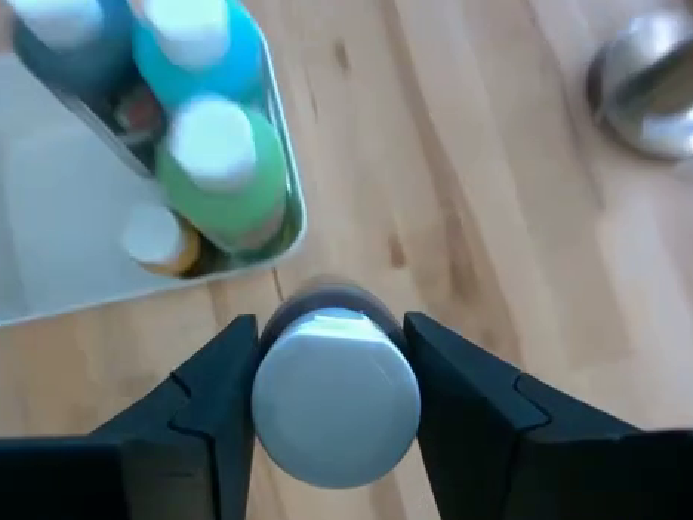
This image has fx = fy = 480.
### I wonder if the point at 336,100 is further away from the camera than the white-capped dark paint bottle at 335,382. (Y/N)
Y

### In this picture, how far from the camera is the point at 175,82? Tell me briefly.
17.9cm or so.

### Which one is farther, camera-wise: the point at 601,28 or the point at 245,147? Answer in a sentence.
The point at 601,28 lies farther out.

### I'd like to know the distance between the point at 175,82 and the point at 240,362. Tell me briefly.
~14.0cm

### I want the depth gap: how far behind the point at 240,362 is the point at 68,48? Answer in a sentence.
The point at 68,48 is farther by 9.5cm.

